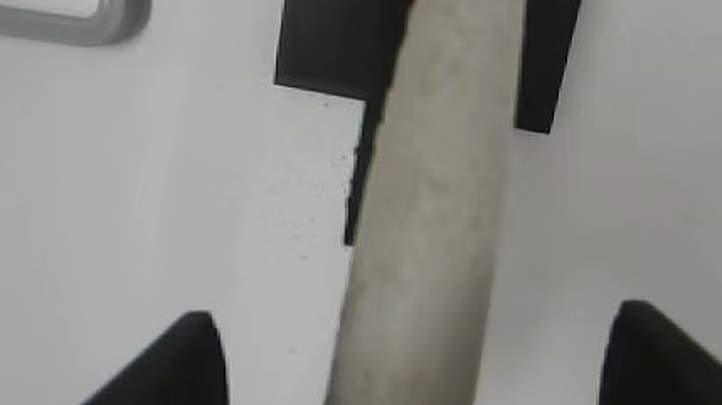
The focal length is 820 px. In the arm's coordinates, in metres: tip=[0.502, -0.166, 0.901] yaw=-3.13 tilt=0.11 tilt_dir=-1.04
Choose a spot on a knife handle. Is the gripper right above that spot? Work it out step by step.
Knife handle: pixel (423, 252)
Going straight down, the gripper lands at: (417, 377)
Gap right in the image ~ 0.000 m
Gap up in the image ~ 0.030 m
Image right, in the arm's axes = (cos(yaw), sin(yaw)) = (cos(-3.13), sin(-3.13)) = (-1.000, -0.012)
Image up, in the arm's axes = (-sin(yaw), cos(yaw)) = (0.012, -1.000)
Move = gap right * image right + gap up * image up = 0.000 * (-1.000, -0.012) + 0.030 * (0.012, -1.000) = (0.000, -0.030) m
Target = tip + move = (0.502, -0.166) + (0.000, -0.030) = (0.502, -0.196) m
Length of the move = sqrt(0.000**2 + (-0.030)**2) = 0.030 m
Lined up (within 0.02 m)? 0.030 >= 0.02, so no
